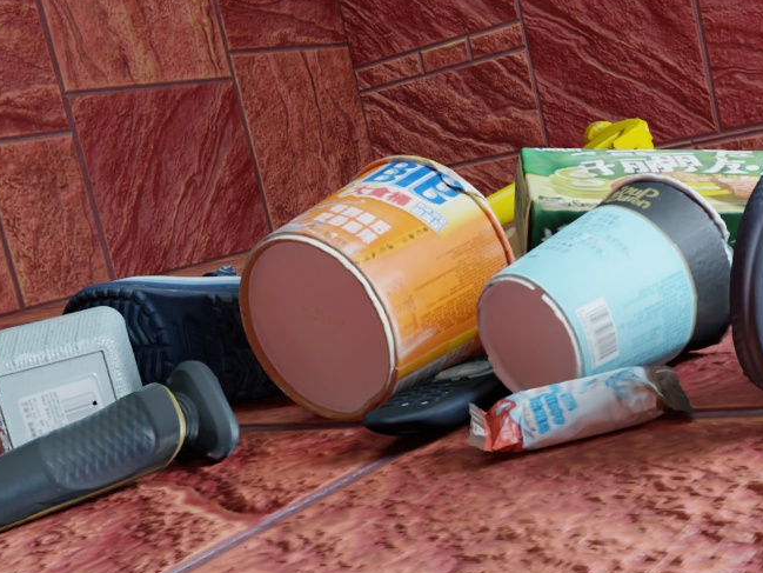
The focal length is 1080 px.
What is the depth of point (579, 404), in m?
0.498
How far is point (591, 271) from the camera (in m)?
0.534
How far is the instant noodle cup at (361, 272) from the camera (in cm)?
66.7
